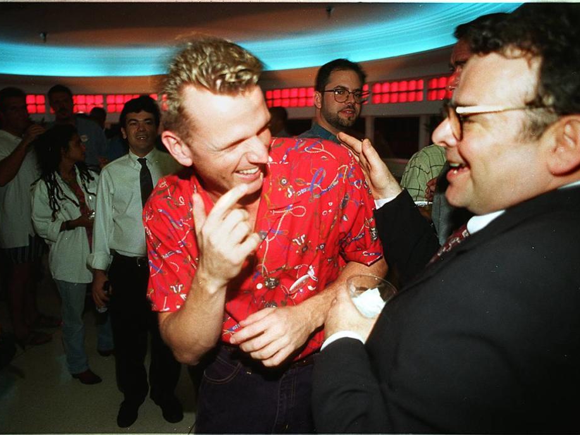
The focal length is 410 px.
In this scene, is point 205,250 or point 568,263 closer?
point 568,263

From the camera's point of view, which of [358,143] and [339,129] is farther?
[339,129]

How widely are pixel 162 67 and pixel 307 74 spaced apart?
7.73 m

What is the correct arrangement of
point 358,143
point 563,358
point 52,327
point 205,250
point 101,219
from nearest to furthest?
1. point 563,358
2. point 205,250
3. point 358,143
4. point 101,219
5. point 52,327

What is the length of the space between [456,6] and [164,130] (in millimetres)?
5136

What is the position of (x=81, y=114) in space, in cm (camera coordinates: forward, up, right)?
(405, 101, -204)

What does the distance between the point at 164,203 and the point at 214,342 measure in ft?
1.49

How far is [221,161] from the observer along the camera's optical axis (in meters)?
1.17

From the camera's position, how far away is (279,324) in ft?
3.80

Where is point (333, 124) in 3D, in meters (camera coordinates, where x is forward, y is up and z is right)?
(2.69, 0.60, 0.28)

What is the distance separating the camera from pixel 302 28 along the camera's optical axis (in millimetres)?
6540

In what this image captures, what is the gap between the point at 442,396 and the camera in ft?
2.31

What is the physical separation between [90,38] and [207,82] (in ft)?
24.8

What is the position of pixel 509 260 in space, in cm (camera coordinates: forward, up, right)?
(70, -7, 37)

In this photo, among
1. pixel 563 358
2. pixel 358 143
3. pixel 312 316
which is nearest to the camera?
pixel 563 358

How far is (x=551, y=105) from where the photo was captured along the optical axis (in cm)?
76

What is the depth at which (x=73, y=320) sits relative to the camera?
102 inches

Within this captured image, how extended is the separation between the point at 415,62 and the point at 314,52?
1903mm

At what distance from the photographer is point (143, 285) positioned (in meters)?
2.31

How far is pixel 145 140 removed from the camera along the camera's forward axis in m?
2.36

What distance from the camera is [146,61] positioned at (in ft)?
29.3

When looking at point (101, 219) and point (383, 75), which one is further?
point (383, 75)

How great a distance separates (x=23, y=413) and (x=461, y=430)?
2609 millimetres
